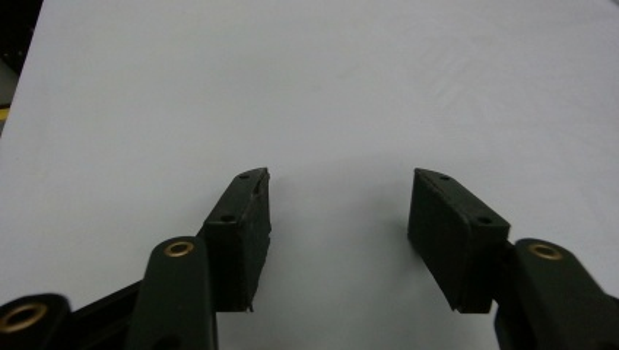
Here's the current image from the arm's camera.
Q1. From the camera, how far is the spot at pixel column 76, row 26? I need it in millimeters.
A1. It's roughly 182 millimeters from the lens.

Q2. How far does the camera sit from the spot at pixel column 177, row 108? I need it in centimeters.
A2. Around 14.8 centimeters.

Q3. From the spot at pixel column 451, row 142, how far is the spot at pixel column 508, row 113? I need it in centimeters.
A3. ~3.2 centimeters

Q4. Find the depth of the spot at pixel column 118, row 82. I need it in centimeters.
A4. 15.6 centimeters from the camera.

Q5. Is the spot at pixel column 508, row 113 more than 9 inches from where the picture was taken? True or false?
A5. False.

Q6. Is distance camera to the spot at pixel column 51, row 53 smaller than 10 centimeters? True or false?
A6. False.

